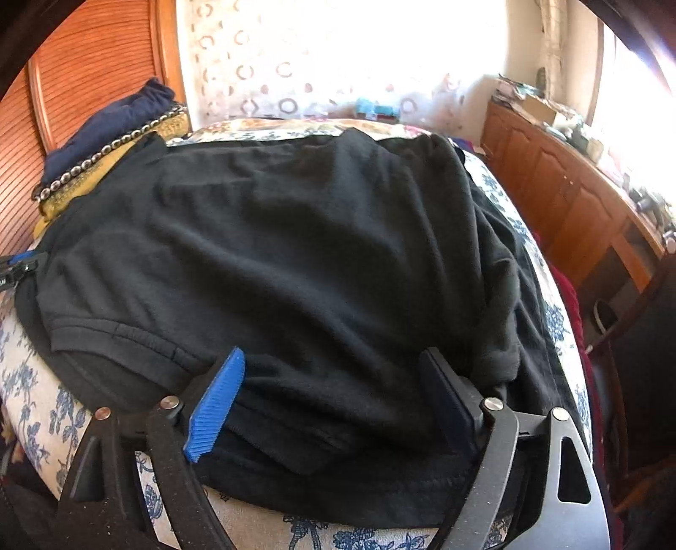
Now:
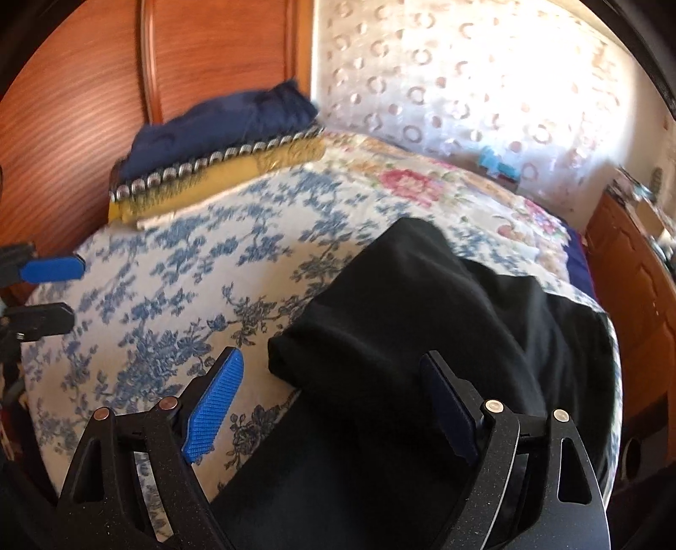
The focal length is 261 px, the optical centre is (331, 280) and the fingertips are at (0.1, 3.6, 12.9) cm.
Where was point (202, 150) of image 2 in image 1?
[96, 147]
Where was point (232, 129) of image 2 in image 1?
[114, 124]
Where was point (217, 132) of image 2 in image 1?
[104, 128]
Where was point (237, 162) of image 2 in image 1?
[122, 148]
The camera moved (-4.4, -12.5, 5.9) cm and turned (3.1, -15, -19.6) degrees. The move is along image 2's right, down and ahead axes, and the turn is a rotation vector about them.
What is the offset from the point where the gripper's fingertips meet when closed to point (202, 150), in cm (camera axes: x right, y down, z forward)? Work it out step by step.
Same point in image 1: (96, 147)
Lens distortion: too large to triangulate
Depth by eye ≈ 24.3 cm
Right of the camera ≈ -14.6 cm
Down from the camera ≈ -14.7 cm
Offset = (right, down, depth) - fingertips = (-14.6, -14.7, 24.3) - (0.1, 3.6, 12.9) = (-14.7, -18.3, 11.4) cm
Between the fingers? no
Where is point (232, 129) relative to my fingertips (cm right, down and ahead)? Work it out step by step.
Same point in image 1: (114, 124)
Lens distortion: too large to triangulate
Depth by eye ≈ 24.5 cm
Right of the camera ≈ -11.2 cm
Down from the camera ≈ -17.2 cm
Offset = (right, down, depth) - fingertips = (-11.2, -17.2, 24.5) - (0.1, 3.6, 12.9) = (-11.3, -20.8, 11.6) cm
Between the fingers? no
